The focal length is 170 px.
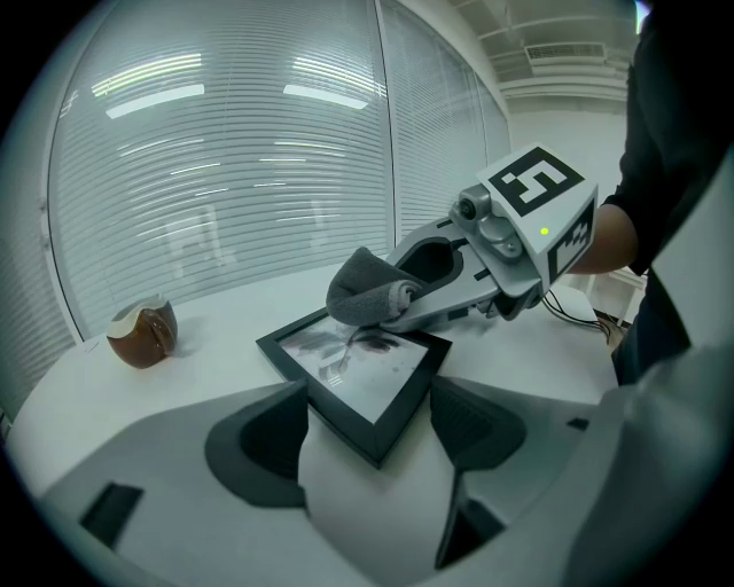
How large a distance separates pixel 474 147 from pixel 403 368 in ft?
4.84

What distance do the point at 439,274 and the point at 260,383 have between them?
19.6 centimetres

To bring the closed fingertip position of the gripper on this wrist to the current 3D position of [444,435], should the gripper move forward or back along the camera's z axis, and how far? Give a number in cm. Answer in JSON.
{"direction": "back", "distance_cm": 4.9}

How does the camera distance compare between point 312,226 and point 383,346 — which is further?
point 312,226

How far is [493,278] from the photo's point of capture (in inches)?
4.16

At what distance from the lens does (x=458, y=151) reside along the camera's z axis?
2.512 feet

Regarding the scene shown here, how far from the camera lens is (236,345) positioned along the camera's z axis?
0.17m

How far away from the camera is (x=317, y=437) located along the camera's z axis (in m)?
0.08

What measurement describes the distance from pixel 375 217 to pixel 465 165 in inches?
31.99

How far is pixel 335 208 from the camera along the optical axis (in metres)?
0.50

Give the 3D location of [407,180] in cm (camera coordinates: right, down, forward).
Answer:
(17.0, -46.1, 62.2)

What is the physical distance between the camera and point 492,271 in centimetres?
10.6

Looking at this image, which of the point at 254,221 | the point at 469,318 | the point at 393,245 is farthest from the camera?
the point at 393,245

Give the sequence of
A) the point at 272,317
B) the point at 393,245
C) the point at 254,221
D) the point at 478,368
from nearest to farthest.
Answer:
the point at 478,368 → the point at 272,317 → the point at 254,221 → the point at 393,245

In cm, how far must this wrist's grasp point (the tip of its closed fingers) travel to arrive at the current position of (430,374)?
3.9

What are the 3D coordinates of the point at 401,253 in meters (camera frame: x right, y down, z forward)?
(0.035, -0.039, 0.165)

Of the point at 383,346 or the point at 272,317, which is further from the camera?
the point at 272,317

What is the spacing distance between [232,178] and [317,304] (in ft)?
1.27

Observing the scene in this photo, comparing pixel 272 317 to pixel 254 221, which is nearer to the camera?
pixel 272 317

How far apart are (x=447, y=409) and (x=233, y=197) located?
0.53 metres

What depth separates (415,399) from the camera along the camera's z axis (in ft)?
0.32

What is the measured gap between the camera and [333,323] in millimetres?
185

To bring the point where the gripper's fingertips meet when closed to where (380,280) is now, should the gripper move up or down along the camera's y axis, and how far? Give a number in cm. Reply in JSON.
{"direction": "up", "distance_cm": 6.4}

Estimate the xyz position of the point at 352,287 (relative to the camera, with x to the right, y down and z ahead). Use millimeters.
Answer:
(-11, -5, 138)

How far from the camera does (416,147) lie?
0.59 metres

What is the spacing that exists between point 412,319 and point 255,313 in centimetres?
23.7

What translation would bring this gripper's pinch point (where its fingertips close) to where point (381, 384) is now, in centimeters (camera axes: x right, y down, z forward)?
(0.3, 1.0, 0.1)
